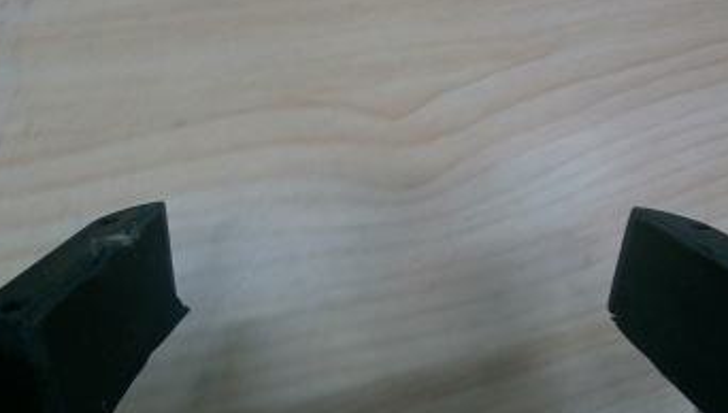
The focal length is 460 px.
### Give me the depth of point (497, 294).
11.7 cm.

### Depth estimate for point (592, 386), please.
10.7 cm, roughly.

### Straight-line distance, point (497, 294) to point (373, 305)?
About 3.1 cm.

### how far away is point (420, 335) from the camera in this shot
Looks like 11.1 cm.

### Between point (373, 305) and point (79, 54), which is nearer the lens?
Should be point (373, 305).

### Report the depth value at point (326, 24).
The camera is 15.9 cm from point (326, 24).

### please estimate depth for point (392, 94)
About 14.5 cm.

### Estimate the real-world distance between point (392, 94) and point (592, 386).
Just about 9.6 cm.

